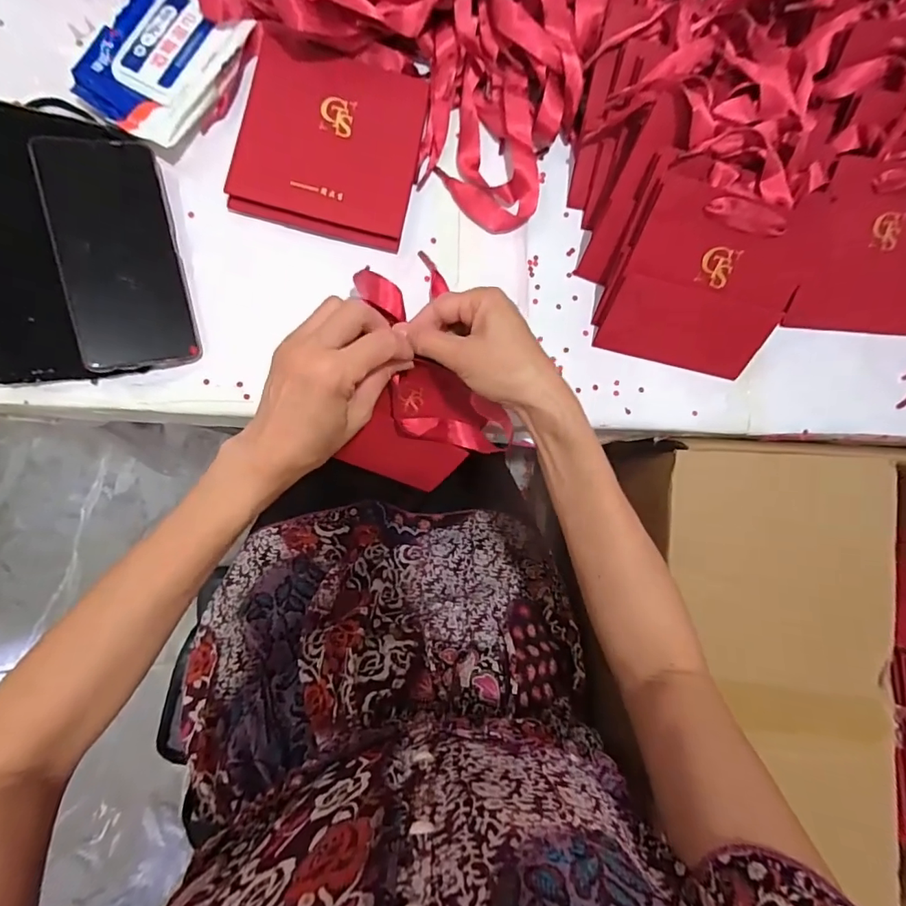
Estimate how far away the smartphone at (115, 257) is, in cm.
37.0
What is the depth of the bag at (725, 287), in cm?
40.7
